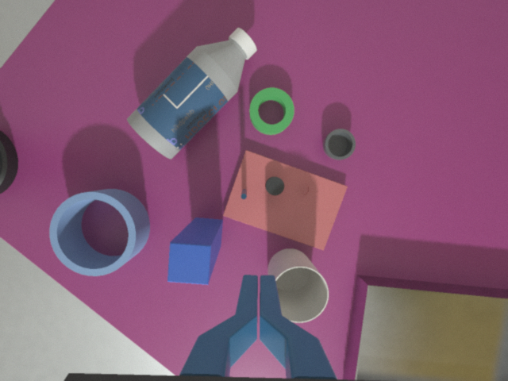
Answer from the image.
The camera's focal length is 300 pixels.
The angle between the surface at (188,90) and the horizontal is 4°.
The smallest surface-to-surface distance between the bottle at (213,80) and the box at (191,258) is 3in.
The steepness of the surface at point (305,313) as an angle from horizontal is 89°.
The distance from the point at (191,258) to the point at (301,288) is 7in.
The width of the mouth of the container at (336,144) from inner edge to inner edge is 1in.
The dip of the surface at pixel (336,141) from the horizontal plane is 0°.
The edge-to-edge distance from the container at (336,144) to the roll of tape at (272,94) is 2in.
